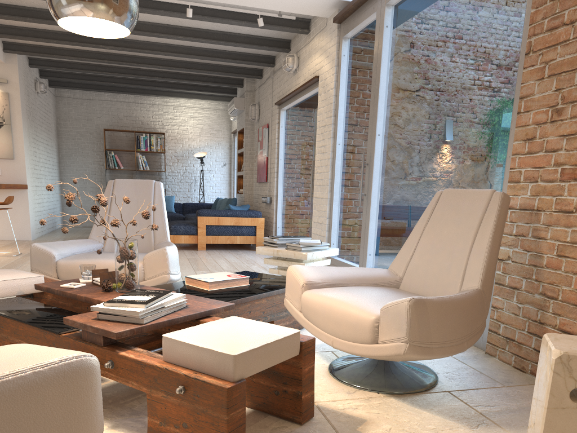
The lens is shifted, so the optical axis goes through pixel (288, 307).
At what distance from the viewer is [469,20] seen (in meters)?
3.28

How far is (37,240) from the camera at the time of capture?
8.36m

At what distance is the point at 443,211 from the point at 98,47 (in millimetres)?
6549

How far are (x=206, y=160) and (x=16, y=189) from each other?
192 inches

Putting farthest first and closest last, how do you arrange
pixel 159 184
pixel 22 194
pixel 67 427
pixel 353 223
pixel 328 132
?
pixel 22 194, pixel 328 132, pixel 353 223, pixel 159 184, pixel 67 427

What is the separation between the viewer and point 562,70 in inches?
96.0

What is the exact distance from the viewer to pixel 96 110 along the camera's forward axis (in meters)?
11.1

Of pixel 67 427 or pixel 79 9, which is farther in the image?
pixel 79 9

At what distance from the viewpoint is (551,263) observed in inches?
100.0

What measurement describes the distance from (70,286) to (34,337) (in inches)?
19.3

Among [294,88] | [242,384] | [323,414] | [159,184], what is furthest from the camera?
[294,88]

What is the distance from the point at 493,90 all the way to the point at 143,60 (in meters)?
6.81

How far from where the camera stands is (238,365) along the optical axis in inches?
64.2

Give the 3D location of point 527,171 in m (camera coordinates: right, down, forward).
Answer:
(1.30, -0.74, 2.68)

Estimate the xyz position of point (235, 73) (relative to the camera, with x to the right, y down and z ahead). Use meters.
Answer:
(-0.92, -4.08, 8.54)

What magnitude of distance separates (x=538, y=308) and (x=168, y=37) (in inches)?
239

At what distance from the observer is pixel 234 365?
1.62 metres

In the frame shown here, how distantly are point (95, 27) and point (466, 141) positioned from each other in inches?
95.3

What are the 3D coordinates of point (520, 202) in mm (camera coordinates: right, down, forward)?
(1294, -590, 2734)

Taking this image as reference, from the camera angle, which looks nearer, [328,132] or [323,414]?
[323,414]

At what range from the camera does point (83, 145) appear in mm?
11176

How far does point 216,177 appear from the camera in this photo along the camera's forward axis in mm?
12118

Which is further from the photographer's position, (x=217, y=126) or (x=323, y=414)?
(x=217, y=126)
